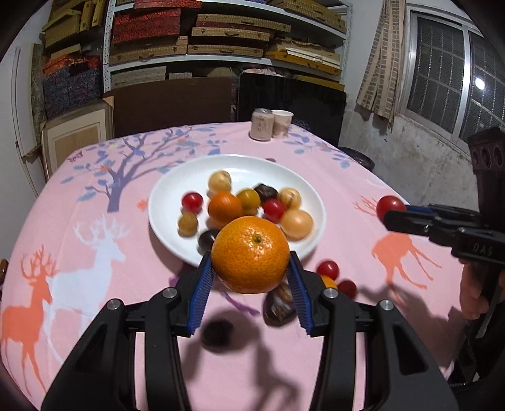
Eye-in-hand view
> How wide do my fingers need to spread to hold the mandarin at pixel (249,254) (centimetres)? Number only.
4.3
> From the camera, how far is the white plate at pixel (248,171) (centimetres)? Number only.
36.9
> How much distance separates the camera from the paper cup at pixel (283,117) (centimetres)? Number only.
53.3
